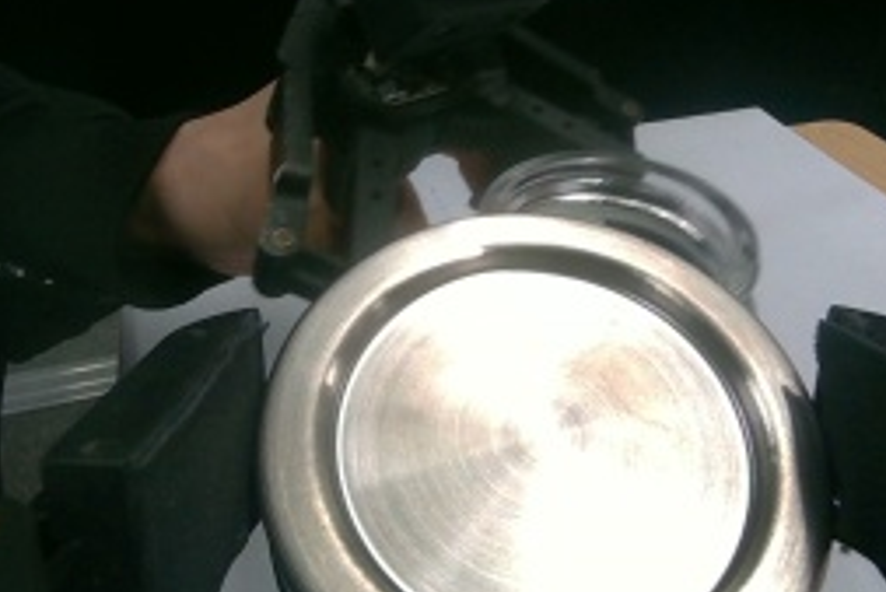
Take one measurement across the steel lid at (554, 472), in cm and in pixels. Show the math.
True size ≈ 5.9 cm
Opposite edges: (264, 472), (821, 472)
Apparent size = 821 − 264 = 557 px
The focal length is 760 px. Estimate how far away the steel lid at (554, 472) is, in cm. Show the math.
Depth = focal length × true size ÷ apparent size = 760 × 5.9 ÷ 557 = 8.1 cm
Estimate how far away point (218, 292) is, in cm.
42.3
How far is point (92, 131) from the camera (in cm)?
26.4
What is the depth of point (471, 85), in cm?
21.0
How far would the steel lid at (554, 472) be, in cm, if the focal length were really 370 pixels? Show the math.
Depth = focal length × true size ÷ apparent size = 370 × 5.9 ÷ 557 = 3.9 cm
